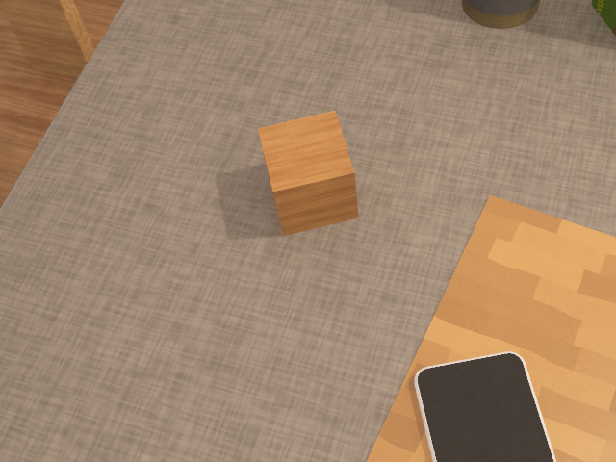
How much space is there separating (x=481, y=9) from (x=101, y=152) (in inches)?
13.41

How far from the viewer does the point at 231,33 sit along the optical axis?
0.783 metres

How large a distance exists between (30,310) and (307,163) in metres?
0.233

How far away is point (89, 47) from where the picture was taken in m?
1.865

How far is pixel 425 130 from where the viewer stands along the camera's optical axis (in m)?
0.705

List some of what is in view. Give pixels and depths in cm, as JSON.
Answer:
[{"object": "block", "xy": [310, 172], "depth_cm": 62.1}]

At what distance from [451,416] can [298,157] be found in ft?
0.683

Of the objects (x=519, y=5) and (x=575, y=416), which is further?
(x=519, y=5)

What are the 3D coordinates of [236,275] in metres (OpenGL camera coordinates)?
(-0.053, -0.033, -0.651)

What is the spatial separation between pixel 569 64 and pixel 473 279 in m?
0.222

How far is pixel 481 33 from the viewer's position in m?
0.754

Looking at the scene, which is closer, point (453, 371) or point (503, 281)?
point (453, 371)

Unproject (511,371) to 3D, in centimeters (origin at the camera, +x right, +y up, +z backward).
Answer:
(13.4, -9.2, -58.0)

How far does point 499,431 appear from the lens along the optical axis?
55.9 cm

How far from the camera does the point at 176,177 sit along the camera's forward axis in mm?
704

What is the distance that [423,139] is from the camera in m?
0.701

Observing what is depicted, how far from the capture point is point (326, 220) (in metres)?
0.661

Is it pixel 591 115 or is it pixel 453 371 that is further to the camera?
pixel 591 115
